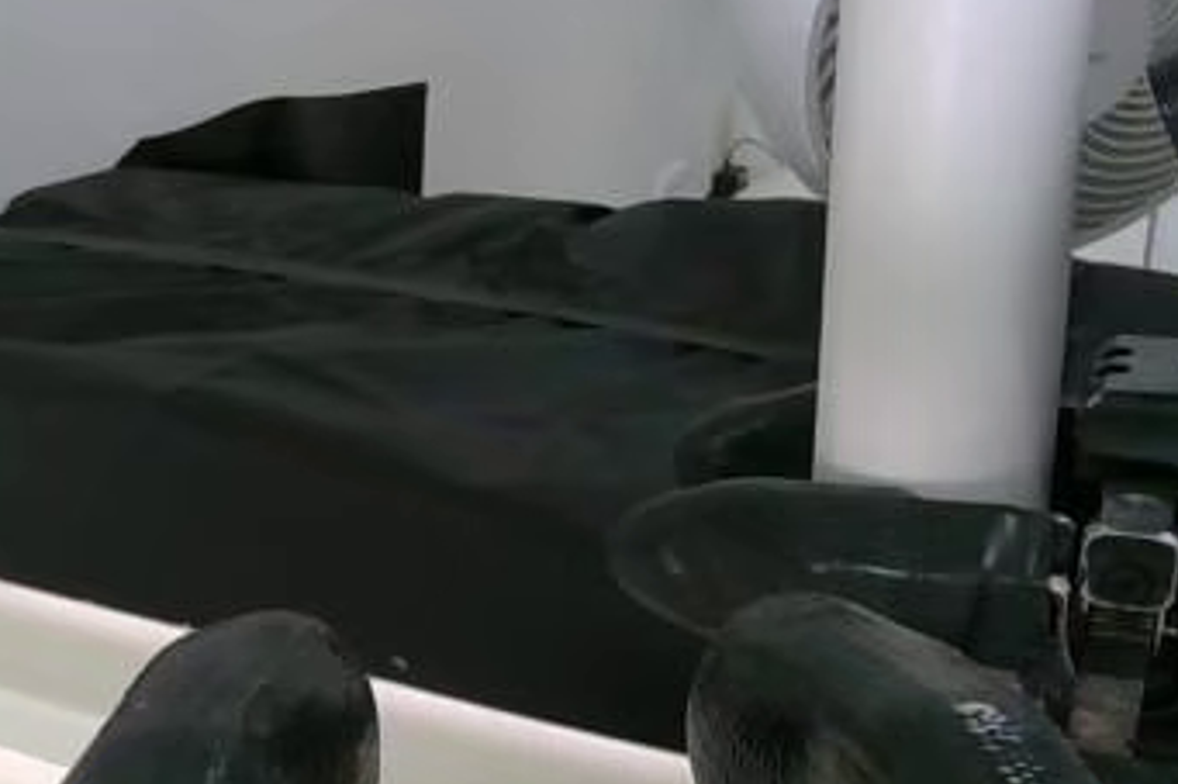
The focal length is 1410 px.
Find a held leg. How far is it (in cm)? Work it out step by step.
Location: (965, 91)
Edges: (832, 109), (1080, 125)
Span in pixels = √((1080 - 832)² + (125 - 109)²) = 249 px
Physical span ≈ 3.8 cm
Depth = focal length · physical span / span in pixels = 1410 · 3.8 / 249 = 21.5 cm
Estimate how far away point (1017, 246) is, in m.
0.217
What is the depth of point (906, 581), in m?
0.210
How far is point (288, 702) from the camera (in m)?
0.080
